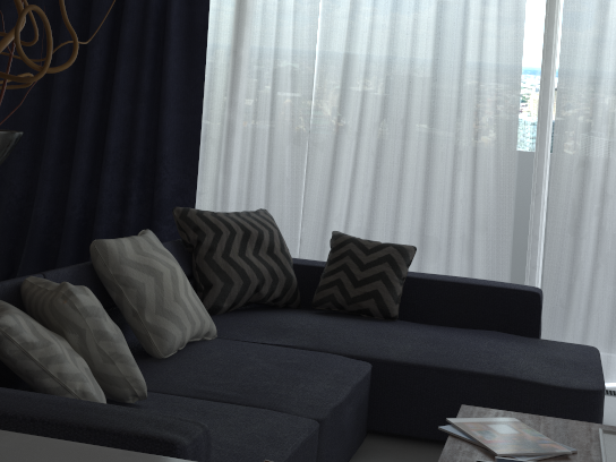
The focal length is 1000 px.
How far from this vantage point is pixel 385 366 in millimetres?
3848

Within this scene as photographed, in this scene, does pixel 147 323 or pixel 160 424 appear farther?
pixel 147 323

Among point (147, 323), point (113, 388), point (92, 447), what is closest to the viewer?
point (92, 447)

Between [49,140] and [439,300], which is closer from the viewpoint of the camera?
[439,300]

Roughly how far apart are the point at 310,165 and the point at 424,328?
4.53 ft

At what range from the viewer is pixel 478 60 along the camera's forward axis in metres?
5.10

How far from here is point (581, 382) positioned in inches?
148

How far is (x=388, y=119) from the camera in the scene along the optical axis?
5.26 meters

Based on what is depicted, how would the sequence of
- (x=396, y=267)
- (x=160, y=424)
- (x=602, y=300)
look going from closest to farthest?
(x=160, y=424)
(x=396, y=267)
(x=602, y=300)

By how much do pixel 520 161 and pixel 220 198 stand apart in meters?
1.63

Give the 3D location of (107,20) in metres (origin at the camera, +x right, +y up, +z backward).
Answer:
(-1.13, 1.17, -5.54)

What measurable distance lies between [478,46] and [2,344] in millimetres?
3272

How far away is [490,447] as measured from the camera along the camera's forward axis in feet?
8.76

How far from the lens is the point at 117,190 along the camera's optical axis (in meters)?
5.63

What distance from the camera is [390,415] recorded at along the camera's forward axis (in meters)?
3.86

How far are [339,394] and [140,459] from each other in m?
2.22

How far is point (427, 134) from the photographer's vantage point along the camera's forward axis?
520 centimetres

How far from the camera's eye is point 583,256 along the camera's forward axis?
5050 mm

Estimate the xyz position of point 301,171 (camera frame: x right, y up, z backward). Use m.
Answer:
(-0.03, 0.32, -5.41)

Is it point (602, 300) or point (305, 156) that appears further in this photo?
point (305, 156)

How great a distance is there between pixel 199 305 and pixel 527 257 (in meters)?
2.13

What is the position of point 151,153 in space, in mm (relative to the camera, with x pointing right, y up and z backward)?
(-872, 433, -5611)

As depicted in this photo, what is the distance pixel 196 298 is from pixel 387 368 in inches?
29.9
